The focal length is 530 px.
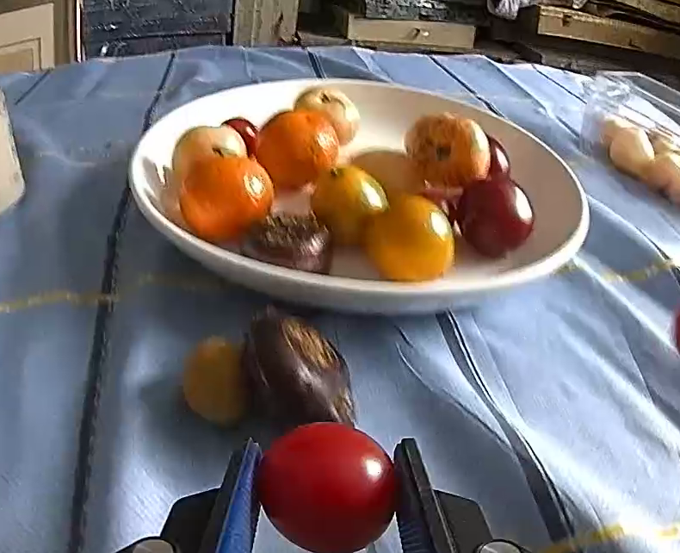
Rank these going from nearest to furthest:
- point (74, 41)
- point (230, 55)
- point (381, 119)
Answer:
1. point (381, 119)
2. point (230, 55)
3. point (74, 41)

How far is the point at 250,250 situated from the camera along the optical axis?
0.225 m

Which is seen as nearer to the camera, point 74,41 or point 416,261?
point 416,261

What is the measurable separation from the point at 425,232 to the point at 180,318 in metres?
0.114

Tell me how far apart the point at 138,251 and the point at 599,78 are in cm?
41.3

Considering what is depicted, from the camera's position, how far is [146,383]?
7.69 inches

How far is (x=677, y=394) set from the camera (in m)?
0.212

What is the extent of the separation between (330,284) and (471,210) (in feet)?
0.323

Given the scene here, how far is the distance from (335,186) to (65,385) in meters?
0.150

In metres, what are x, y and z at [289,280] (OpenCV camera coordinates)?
(-0.019, 0.001, 0.201)

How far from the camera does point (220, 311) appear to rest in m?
0.233

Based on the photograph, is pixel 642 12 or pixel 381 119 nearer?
pixel 381 119

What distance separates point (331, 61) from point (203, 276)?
0.400 metres

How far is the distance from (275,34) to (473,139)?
1.214 metres

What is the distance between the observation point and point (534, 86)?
1.967 feet

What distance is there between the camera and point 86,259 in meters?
0.259

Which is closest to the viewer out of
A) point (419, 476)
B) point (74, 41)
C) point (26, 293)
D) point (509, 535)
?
point (419, 476)

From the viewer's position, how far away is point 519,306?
25.5 cm

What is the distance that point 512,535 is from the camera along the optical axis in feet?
0.514

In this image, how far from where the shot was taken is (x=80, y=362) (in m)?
0.204

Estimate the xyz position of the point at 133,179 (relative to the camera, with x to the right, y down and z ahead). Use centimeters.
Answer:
(-10.4, -5.0, 25.1)

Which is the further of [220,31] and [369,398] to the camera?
[220,31]

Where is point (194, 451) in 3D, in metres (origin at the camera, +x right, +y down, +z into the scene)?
(-0.051, 0.061, 0.173)
